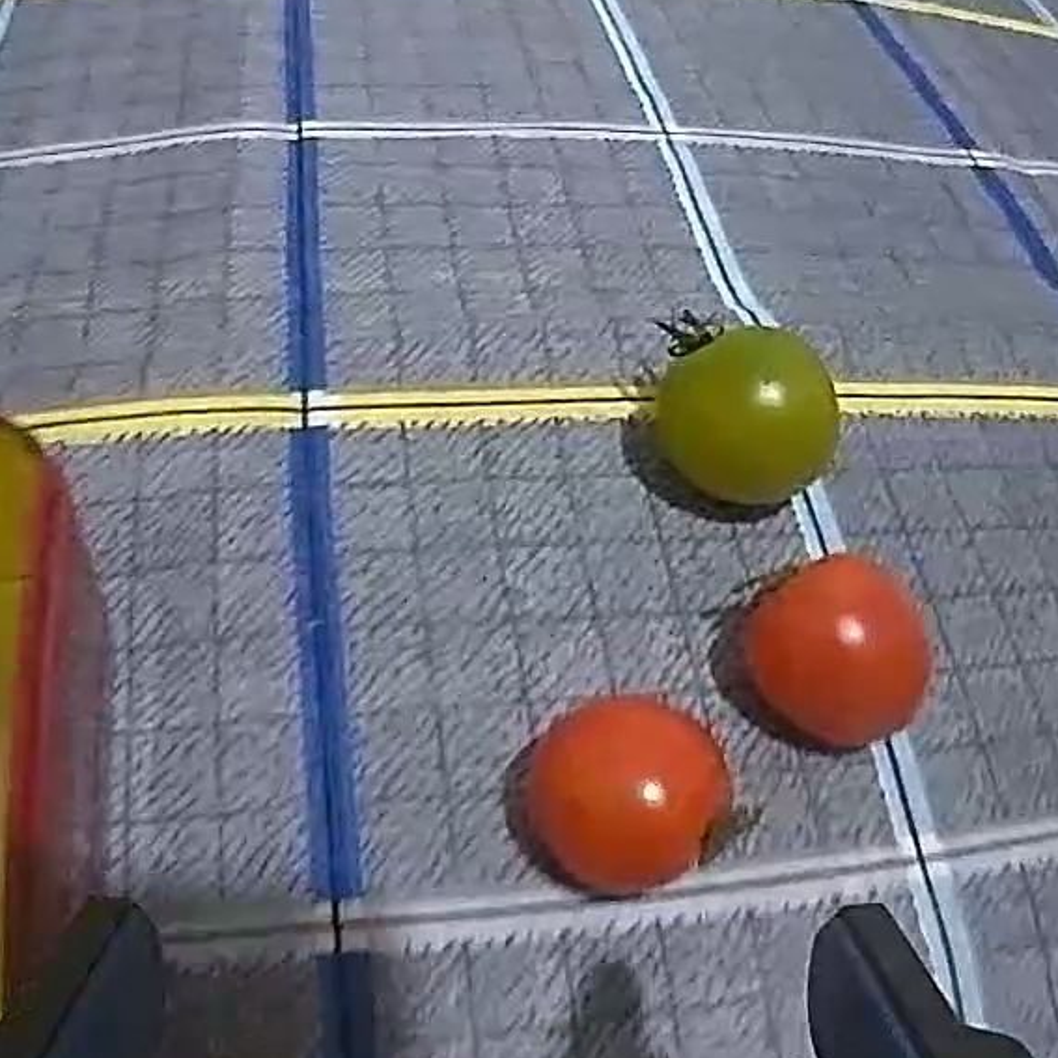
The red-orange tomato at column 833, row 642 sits 18.6 cm from the camera.
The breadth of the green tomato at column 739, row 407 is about 3.7 cm.
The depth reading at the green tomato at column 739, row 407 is 21.0 cm.
